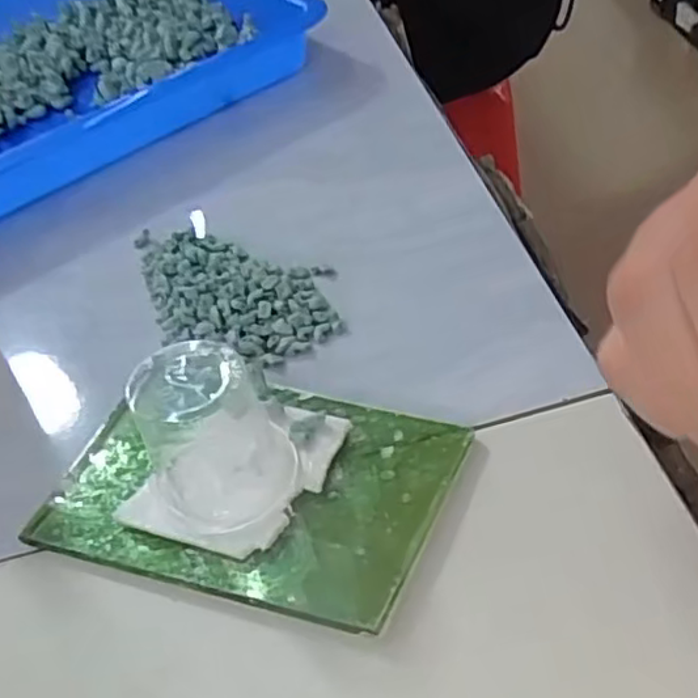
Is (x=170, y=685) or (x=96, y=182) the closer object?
(x=170, y=685)

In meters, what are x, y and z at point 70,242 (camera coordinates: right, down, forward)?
(-0.105, -0.037, 0.306)

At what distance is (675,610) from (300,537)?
3.55 inches

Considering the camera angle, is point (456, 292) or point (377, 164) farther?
point (377, 164)

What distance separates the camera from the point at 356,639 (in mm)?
166

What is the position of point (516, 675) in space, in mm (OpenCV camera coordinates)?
(37, 72, 154)

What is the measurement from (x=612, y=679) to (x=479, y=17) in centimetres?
92.4

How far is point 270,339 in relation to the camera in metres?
0.242

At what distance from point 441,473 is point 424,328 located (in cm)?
6.3

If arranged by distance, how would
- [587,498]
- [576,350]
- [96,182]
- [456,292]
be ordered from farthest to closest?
[96,182]
[456,292]
[576,350]
[587,498]

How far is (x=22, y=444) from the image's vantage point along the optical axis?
0.233m

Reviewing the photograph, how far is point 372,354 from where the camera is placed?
0.774 feet

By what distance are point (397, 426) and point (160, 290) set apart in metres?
0.108

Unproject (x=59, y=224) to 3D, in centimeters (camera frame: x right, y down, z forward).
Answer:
(-11.2, -4.5, 31.5)

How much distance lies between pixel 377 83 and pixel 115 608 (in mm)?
263

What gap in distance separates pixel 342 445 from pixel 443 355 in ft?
0.157

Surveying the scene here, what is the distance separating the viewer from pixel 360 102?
35.2cm

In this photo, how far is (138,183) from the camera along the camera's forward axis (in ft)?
1.057

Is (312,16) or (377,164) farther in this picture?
(312,16)

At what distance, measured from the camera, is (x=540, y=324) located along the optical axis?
23.3 centimetres

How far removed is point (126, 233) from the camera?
0.300 metres

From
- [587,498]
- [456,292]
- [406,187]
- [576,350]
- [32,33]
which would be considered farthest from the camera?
[32,33]

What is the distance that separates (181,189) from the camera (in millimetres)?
315
